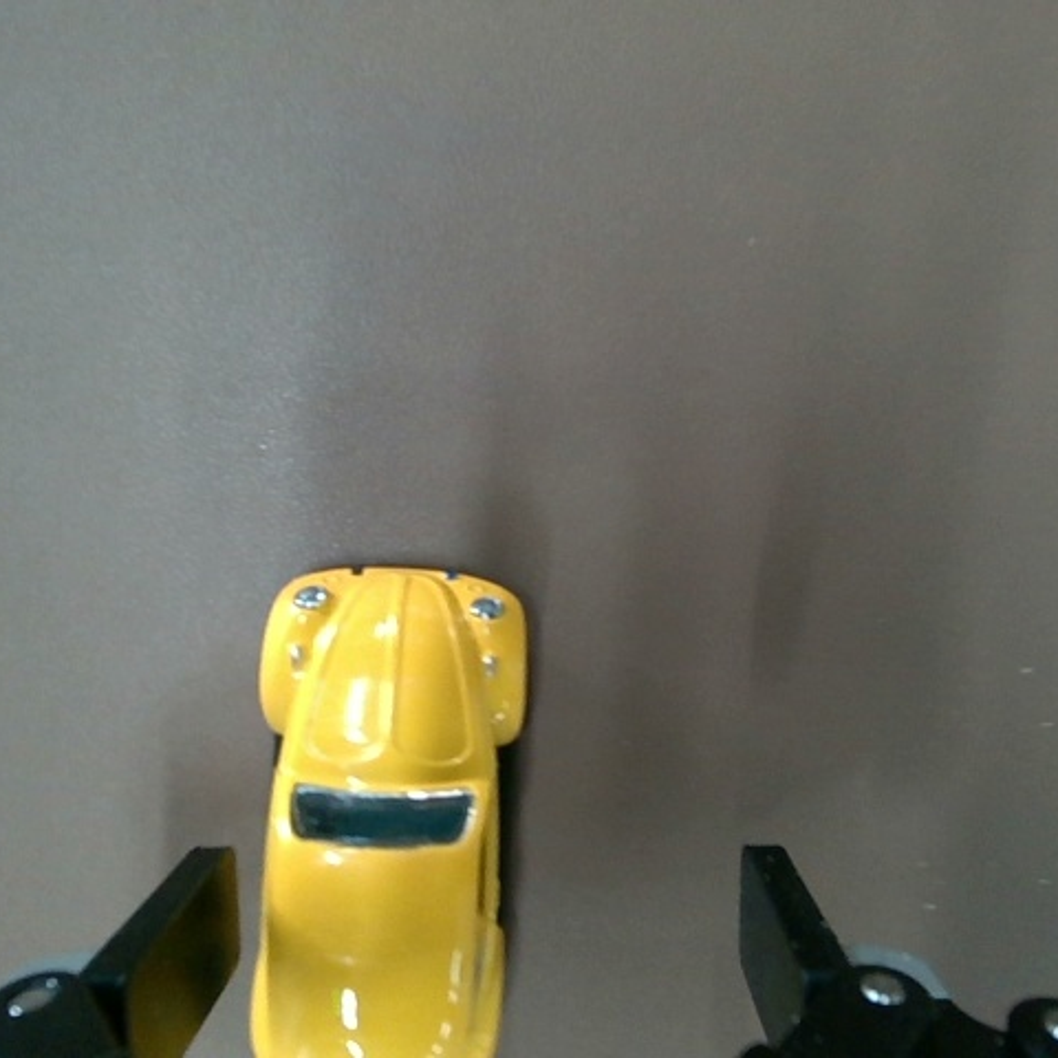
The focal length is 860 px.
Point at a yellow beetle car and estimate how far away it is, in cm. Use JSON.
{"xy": [386, 827], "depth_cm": 13.9}
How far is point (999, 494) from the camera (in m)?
0.178
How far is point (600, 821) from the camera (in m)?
0.176
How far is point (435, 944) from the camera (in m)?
0.140
